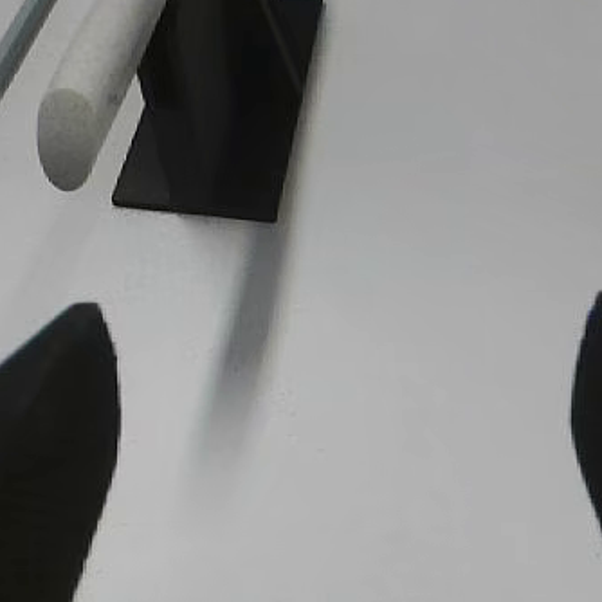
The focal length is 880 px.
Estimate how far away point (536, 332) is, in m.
0.41
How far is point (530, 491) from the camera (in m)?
0.36
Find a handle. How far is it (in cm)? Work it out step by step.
Location: (112, 27)
Edges: (82, 22), (143, 50)
Size in the image = √((143 − 82)² + (50 − 22)²) = 67 px
Actual size ≈ 2.1 cm
Distance from the camera = focal length × actual size / size in the image = 880 × 2.1 / 67 = 27.6 cm
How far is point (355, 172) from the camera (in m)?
0.46
